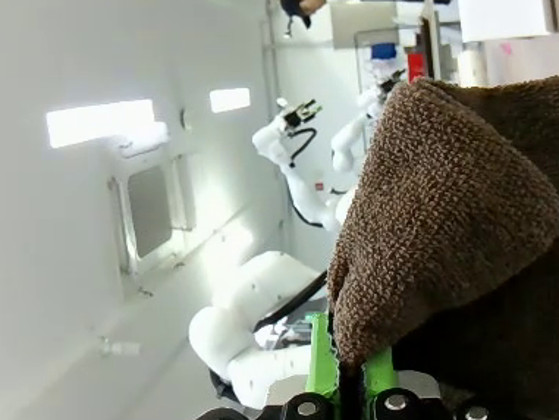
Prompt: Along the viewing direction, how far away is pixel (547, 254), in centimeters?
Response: 12.2

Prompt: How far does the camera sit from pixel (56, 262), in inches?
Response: 97.5

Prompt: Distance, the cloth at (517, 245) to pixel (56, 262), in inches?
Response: 103.9

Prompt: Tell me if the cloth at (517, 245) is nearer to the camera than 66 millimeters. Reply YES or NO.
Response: NO

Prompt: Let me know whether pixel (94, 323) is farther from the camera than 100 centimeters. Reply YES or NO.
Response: YES

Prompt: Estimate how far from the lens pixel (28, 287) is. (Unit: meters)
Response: 2.259

